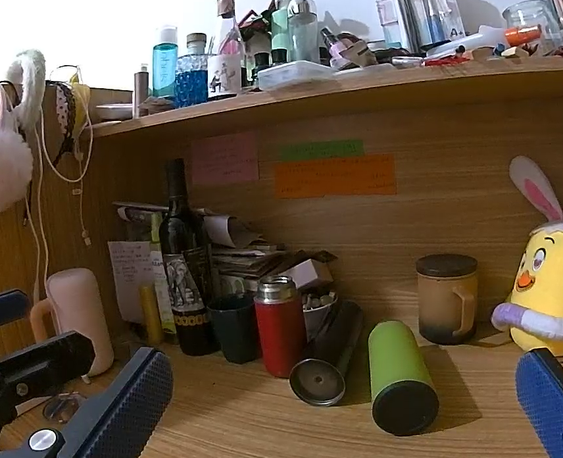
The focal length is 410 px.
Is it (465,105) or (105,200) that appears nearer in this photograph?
(465,105)

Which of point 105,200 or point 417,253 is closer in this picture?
point 417,253

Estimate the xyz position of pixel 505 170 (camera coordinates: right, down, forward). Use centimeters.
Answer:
(32.7, -9.0, 52.9)

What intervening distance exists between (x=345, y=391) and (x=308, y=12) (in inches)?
20.03

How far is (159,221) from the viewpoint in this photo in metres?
0.634

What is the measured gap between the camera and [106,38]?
33.63 inches

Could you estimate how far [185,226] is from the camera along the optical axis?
0.583m

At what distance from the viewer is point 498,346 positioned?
1.630ft

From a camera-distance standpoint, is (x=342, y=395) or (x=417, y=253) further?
(x=417, y=253)

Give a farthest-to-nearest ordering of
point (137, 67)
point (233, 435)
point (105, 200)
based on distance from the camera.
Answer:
1. point (137, 67)
2. point (105, 200)
3. point (233, 435)

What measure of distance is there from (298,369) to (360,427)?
0.320 ft

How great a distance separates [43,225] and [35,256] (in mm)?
48

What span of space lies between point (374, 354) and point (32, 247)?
512 mm

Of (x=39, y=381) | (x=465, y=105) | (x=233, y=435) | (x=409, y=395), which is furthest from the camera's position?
(x=465, y=105)

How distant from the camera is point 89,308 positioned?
1.762 feet

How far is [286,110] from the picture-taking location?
1.706ft

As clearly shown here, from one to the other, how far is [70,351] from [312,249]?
57.0cm

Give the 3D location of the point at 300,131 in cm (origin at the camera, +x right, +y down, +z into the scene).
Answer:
(3.0, -16.2, 66.6)

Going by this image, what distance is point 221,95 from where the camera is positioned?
50.5 cm

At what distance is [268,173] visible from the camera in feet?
2.320

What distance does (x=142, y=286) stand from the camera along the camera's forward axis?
2.158 feet

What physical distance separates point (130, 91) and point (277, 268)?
1.462ft

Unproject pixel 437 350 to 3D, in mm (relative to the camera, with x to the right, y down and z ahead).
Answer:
(217, 173, 525)
